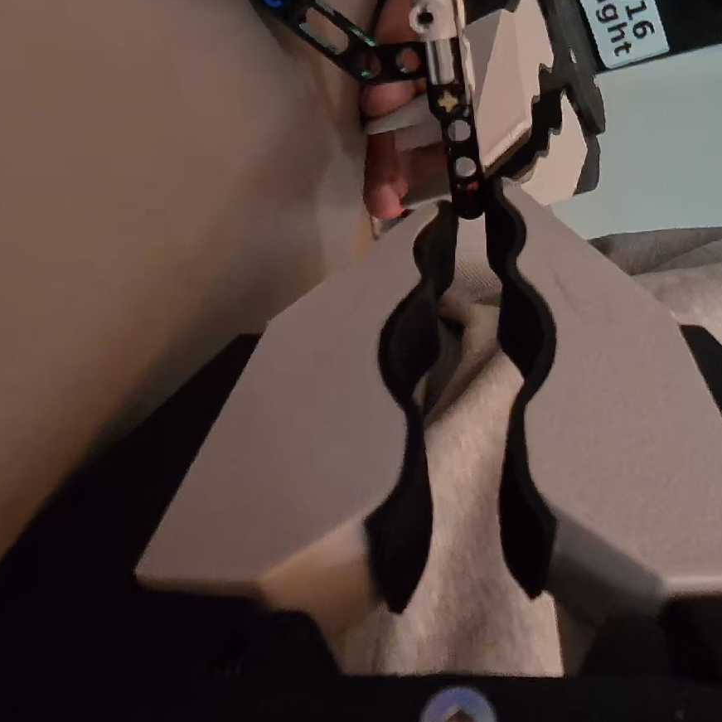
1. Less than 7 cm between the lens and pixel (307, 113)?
nope
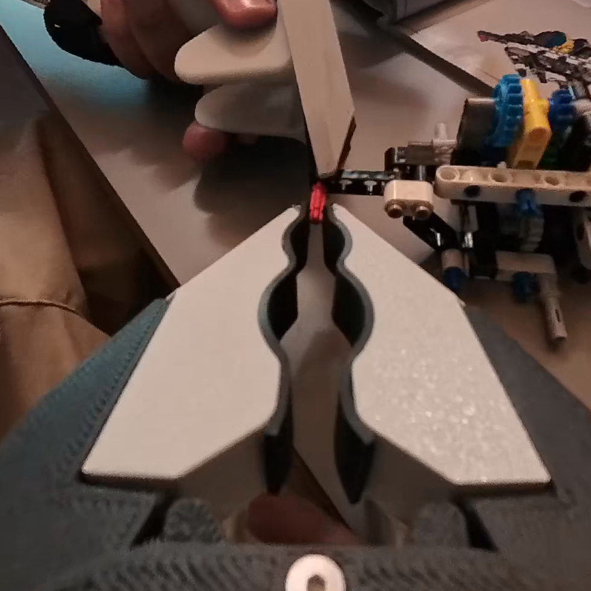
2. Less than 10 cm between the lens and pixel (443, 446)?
yep
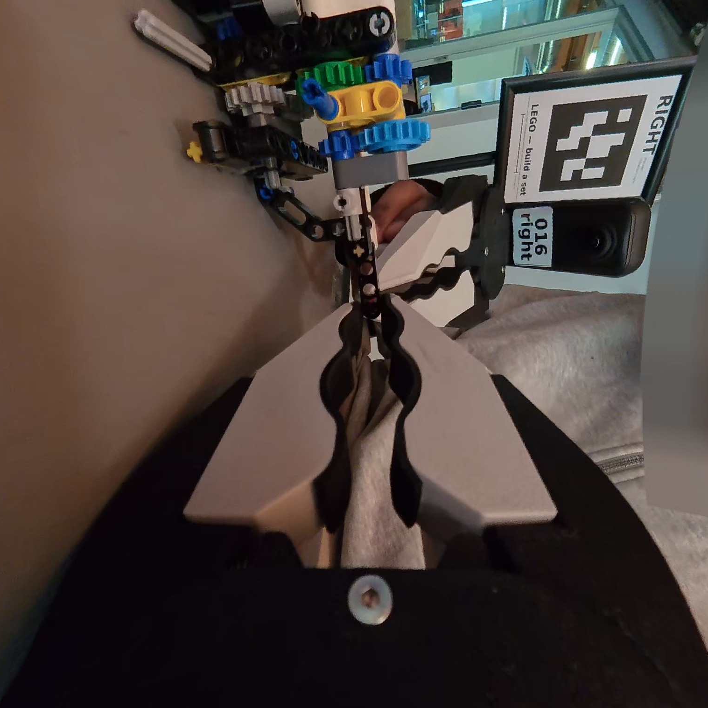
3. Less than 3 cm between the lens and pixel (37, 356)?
nope
